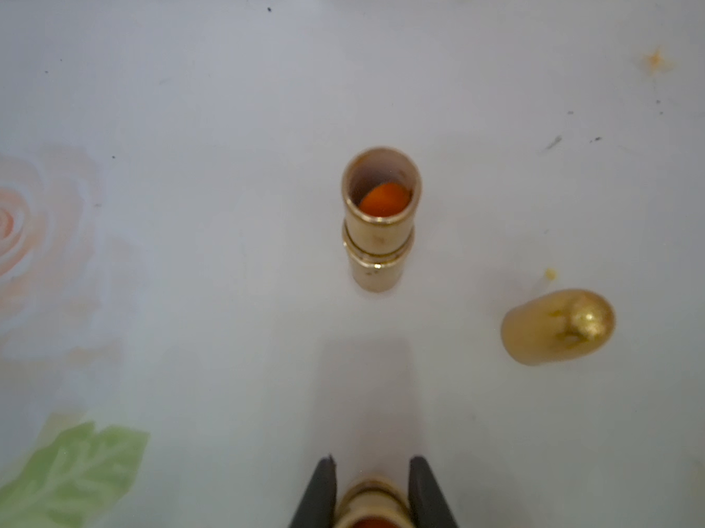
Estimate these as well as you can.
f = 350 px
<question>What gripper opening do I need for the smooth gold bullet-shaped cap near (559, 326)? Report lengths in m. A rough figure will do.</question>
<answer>0.02 metres</answer>
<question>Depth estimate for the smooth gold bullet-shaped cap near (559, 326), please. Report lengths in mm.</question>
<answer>That's 93 millimetres.</answer>
